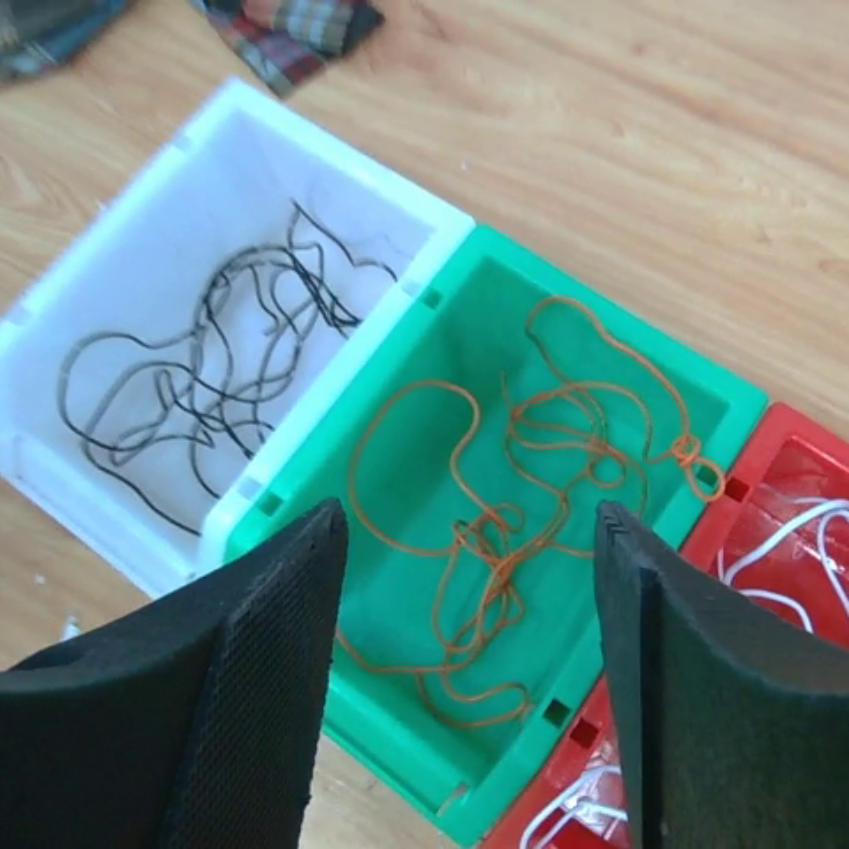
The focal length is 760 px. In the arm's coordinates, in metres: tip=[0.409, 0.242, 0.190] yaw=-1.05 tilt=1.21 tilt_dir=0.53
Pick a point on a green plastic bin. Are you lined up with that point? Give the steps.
Green plastic bin: at (460, 770)
Spot straight below the gripper: (500, 609)
Gap right in the picture ≈ -0.012 m
Gap up in the picture ≈ -0.057 m
Picture right, in the arm's axes = (cos(yaw), sin(yaw)) = (cos(-1.05), sin(-1.05)) = (0.498, -0.867)
Picture up, in the arm's axes = (-sin(yaw), cos(yaw)) = (0.867, 0.498)
Move = gap right × picture right + gap up × picture up = -0.012 × (0.498, -0.867) + (-0.057) × (0.867, 0.498) = (-0.055, -0.018) m
Target = tip + move = (0.409, 0.242) + (-0.055, -0.018) = (0.354, 0.224) m
Length of the move = √((-0.055)² + (-0.018)²) = 0.058 m
Lined up (within 0.02 m)? 0.058 ≥ 0.02, so no
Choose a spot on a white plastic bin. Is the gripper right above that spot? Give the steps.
White plastic bin: at (252, 163)
Spot straight below the gripper: (500, 609)
Gap right in the picture ≈ -0.102 m
Gap up in the picture ≈ 0.175 m
Picture right, in the arm's axes = (cos(yaw), sin(yaw)) = (cos(-1.05), sin(-1.05)) = (0.498, -0.867)
Picture up, in the arm's axes = (-sin(yaw), cos(yaw)) = (0.867, 0.498)
Move = gap right × picture right + gap up × picture up = -0.102 × (0.498, -0.867) + 0.175 × (0.867, 0.498) = (0.101, 0.176) m
Target = tip + move = (0.409, 0.242) + (0.101, 0.176) = (0.510, 0.418) m
Length of the move = √(0.101² + 0.176²) = 0.203 m
Lined up (within 0.02 m)? 0.203 ≥ 0.02, so no
